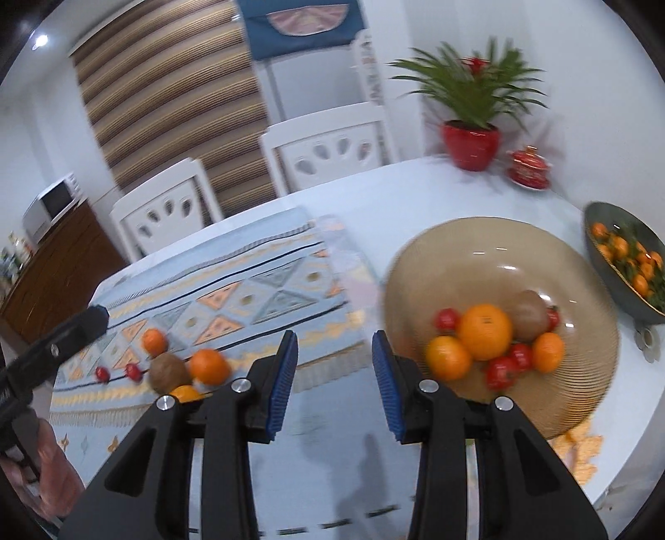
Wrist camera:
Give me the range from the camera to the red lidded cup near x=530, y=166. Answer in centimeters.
38.2 centimeters
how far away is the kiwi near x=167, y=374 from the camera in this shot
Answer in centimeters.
23.3 centimeters
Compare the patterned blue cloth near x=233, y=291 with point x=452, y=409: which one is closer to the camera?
point x=452, y=409
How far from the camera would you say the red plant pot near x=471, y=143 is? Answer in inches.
18.4 inches
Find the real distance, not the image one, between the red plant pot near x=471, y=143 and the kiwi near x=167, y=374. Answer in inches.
27.2 inches
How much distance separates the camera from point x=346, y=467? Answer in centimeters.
17.6 centimeters
